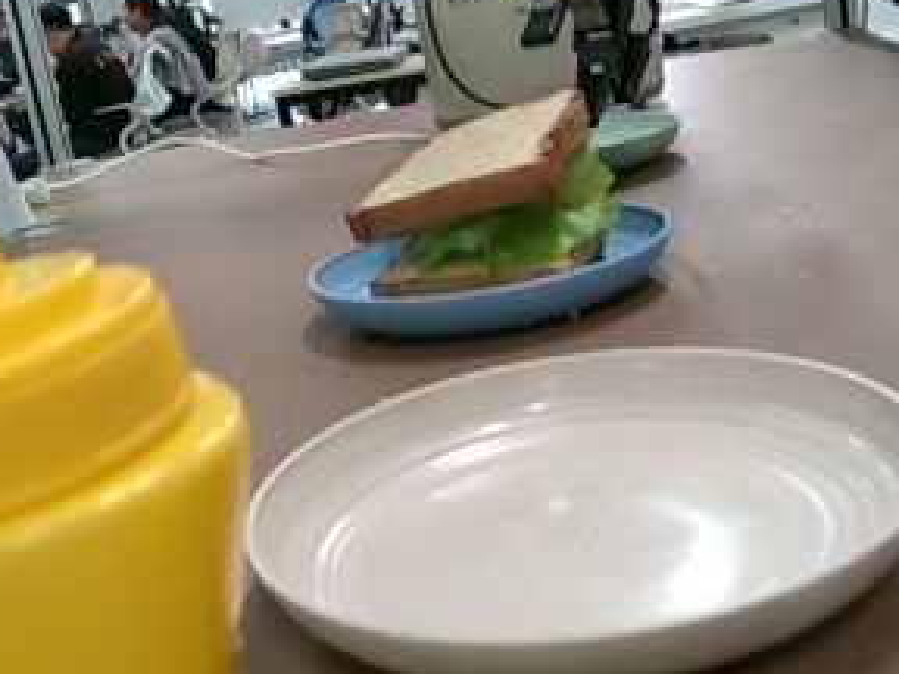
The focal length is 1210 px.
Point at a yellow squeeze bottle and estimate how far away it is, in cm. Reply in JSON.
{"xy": [20, 466], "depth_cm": 9.9}
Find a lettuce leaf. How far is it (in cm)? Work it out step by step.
Pixel: (525, 232)
Endpoints: (449, 263), (611, 181)
Size in pixels = sqrt((611 - 449)^2 + (263 - 181)^2) = 182 px
Physical size ≈ 10.0 cm
Distance from the camera = focal length * physical size / size in pixels = 1210 * 10.0 / 182 = 66.5 cm
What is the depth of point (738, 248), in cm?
66.3
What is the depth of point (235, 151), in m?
1.61
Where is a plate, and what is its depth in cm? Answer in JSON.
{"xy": [616, 519], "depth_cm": 35.8}
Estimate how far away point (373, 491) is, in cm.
40.2
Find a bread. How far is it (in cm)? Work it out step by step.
Pixel: (507, 160)
Endpoints: (360, 200), (586, 135)
Size in pixels = sqrt((586 - 360)^2 + (200 - 135)^2) = 235 px
Physical size ≈ 12.7 cm
Distance from the camera = focal length * physical size / size in pixels = 1210 * 12.7 / 235 = 65.4 cm
